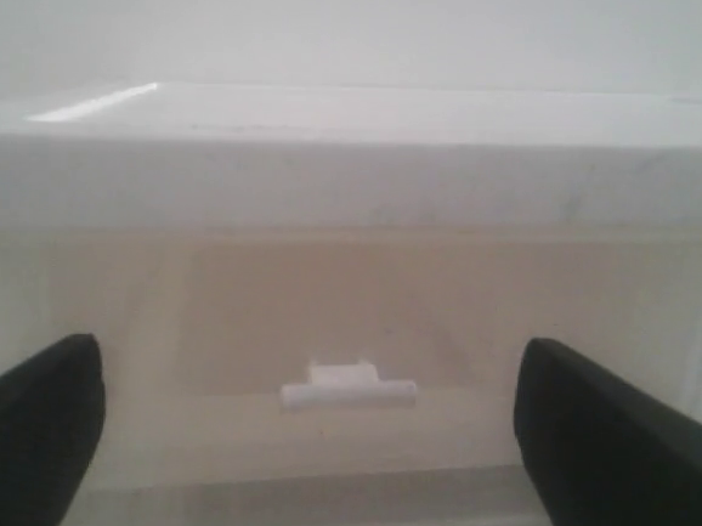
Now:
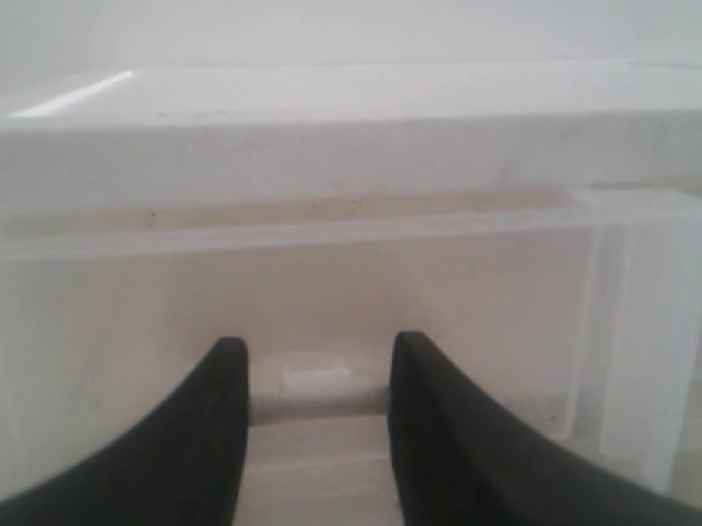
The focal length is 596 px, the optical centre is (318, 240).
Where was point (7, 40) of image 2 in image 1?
[23, 57]
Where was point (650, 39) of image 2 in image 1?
[687, 65]
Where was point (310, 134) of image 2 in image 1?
[343, 153]
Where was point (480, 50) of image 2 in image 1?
[509, 73]
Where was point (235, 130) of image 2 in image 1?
[258, 147]
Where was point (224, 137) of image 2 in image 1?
[245, 155]
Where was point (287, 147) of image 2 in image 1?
[316, 167]
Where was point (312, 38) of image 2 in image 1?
[335, 59]
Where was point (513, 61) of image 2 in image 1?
[543, 85]
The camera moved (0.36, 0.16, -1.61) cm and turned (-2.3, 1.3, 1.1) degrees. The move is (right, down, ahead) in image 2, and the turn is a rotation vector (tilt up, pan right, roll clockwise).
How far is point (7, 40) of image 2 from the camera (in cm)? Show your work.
In image 1: (23, 57)
Lens distortion: small
Corrected for the turn = (23, 57) rotated by (2.3, -1.3, -1.1) degrees = (-2, 34)
Shift in x = -2 - 7 = -9 px, too small to triangulate
Estimated depth ≈ 33.2 cm
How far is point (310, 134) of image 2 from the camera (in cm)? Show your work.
In image 1: (343, 153)
Lens distortion: small
Corrected for the turn = (343, 153) rotated by (2.3, -1.3, -1.1) degrees = (328, 128)
Shift in x = 328 - 310 = 18 px
Pixels from centre = 328 - 318 = 10 px
Depth = (focal length · move right - pixels from centre · move ahead) / shift = (596 · 0.36 - 10 · (-1.61)) / 18 = (214.56 - (-16.1)) / 18 = 230.66 / 18 = 12.8 cm
